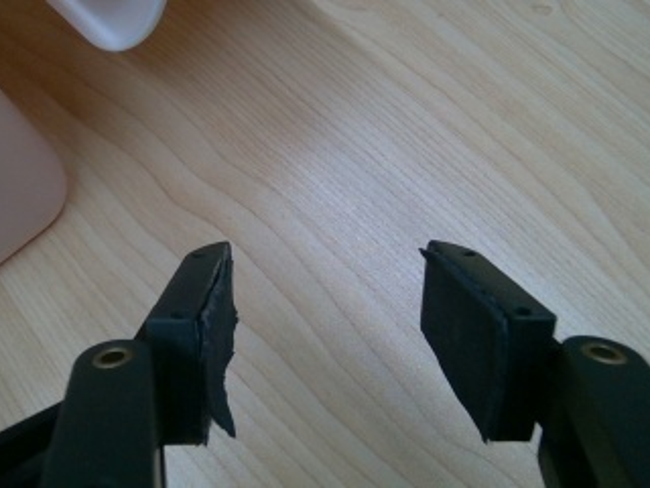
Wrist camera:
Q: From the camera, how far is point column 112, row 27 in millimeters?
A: That's 132 mm.
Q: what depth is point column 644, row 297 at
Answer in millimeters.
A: 172 mm, roughly.
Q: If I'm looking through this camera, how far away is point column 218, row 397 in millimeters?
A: It's roughly 78 mm from the lens.
